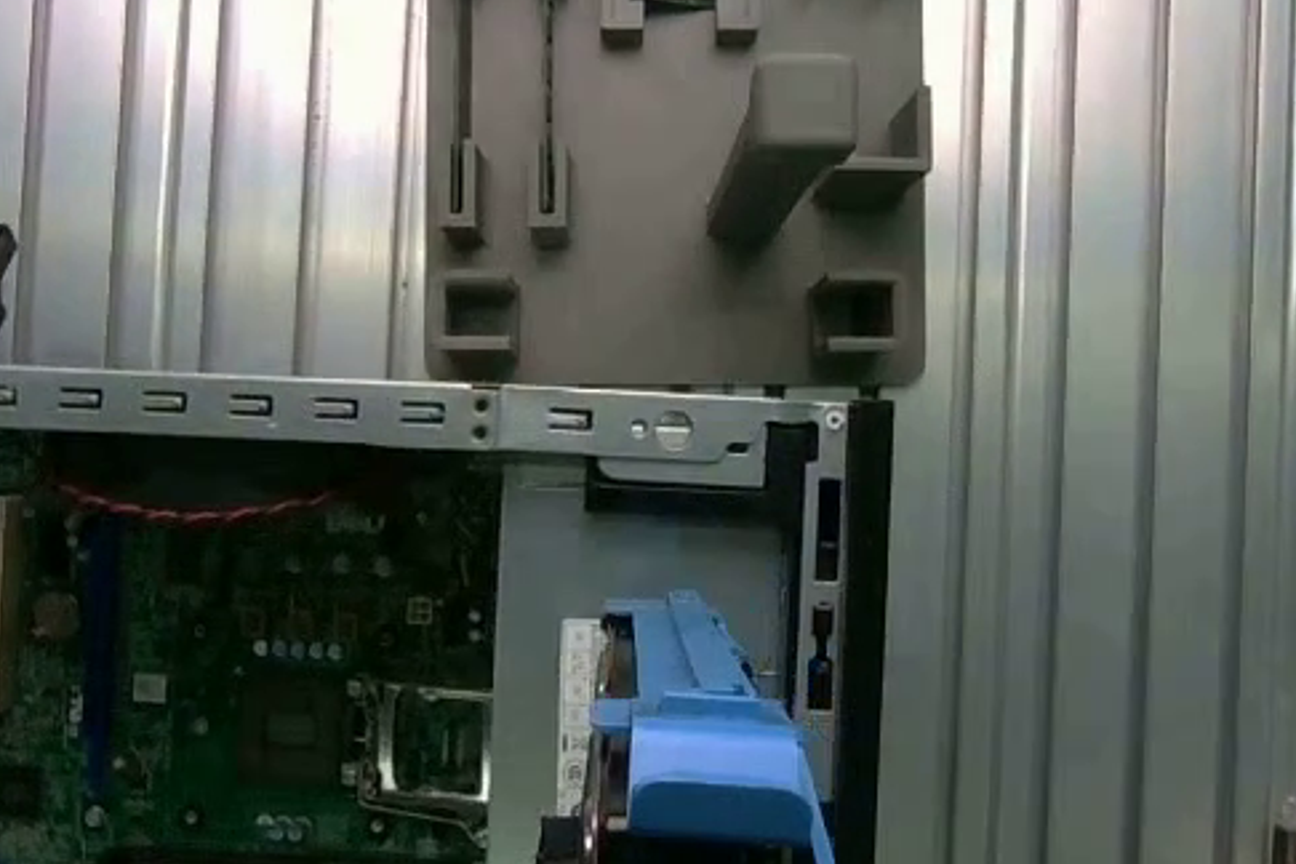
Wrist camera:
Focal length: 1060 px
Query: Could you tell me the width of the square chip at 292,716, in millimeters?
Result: That'd be about 41 mm.
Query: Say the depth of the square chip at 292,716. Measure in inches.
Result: The square chip at 292,716 sits about 16.6 in away.
